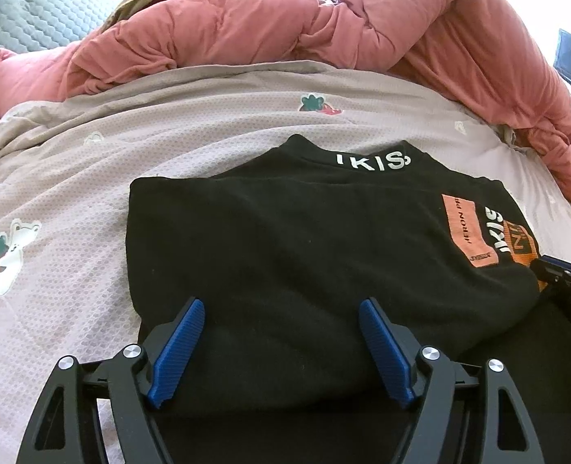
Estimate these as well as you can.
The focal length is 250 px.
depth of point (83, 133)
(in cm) 25.2 cm
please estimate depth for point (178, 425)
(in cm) 7.9 cm
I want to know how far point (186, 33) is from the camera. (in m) 0.281 m
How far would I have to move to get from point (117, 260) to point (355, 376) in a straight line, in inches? 6.2 in
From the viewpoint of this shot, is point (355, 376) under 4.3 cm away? no
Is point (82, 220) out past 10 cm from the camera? yes
